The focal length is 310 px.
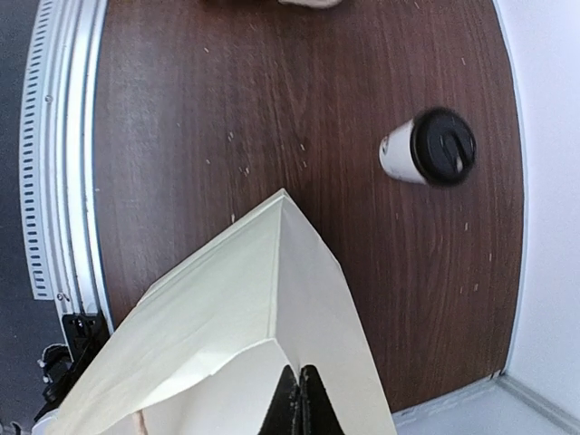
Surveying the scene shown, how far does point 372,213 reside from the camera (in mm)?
410

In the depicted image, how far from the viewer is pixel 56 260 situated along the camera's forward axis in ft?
1.078

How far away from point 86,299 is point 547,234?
0.768m

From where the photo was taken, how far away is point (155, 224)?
1.169 ft

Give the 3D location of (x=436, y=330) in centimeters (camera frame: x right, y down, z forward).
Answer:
(23.4, 19.0, 44.8)

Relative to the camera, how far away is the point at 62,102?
0.315m

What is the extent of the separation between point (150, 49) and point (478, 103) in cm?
51.3

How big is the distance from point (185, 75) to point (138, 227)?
7.97 inches

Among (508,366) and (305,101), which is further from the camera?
(508,366)

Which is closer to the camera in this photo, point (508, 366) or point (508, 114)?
point (508, 114)

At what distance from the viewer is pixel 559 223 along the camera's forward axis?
1.355 ft

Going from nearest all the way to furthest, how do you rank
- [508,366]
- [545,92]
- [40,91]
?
[40,91], [545,92], [508,366]

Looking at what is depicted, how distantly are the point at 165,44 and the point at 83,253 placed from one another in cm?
29.6

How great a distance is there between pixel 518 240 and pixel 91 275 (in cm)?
70.8

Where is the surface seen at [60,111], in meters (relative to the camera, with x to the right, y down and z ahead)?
(-0.317, -0.140, 0.316)

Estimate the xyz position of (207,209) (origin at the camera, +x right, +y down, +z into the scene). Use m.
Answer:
(-0.106, -0.007, 0.368)

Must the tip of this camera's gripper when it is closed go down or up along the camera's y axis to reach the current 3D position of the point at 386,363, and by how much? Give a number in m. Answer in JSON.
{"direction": "down", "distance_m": 0.180}

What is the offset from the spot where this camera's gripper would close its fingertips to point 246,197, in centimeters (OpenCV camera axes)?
(-6.0, -7.7, 28.4)

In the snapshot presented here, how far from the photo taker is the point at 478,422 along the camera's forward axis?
43.1cm

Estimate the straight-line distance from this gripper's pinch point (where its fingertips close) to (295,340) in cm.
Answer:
1.6

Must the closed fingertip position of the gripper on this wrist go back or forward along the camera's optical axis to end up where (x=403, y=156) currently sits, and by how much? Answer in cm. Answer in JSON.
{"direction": "forward", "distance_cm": 23.3}

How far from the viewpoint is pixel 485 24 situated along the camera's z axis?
0.434m

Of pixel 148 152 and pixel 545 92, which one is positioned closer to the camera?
pixel 148 152

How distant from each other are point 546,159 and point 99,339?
2.603ft

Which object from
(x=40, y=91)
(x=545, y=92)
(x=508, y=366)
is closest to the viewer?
(x=40, y=91)

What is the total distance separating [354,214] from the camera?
1.328ft

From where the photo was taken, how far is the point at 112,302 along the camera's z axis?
0.350m
